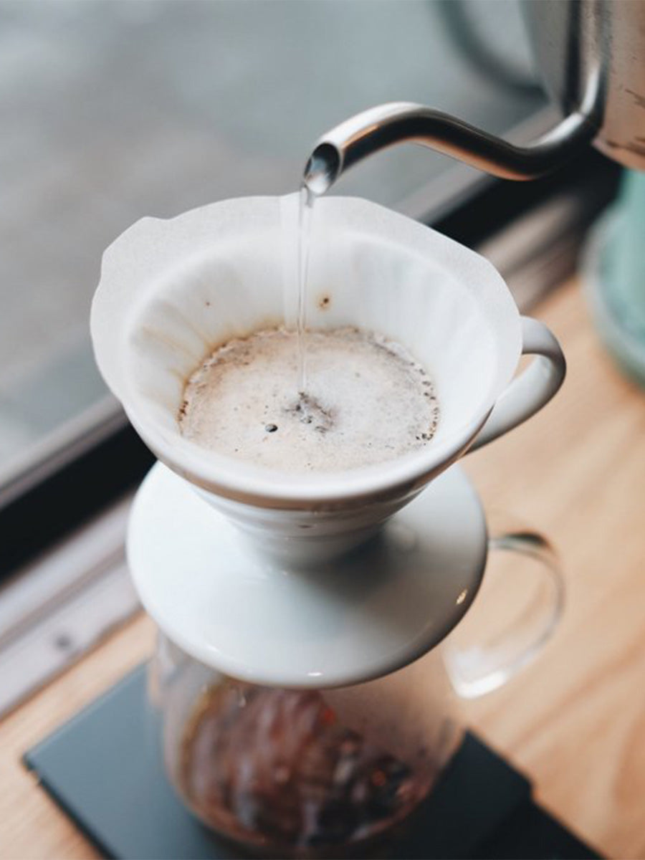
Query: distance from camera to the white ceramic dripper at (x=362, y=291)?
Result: Roughly 19.4 inches from the viewpoint.
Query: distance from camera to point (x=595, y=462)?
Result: Roughly 28.5 inches from the viewpoint.
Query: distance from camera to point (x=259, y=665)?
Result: Roughly 18.8 inches from the viewpoint.
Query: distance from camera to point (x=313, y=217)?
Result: Roughly 19.4 inches from the viewpoint.
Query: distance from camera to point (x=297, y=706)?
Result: Roughly 22.9 inches from the viewpoint.
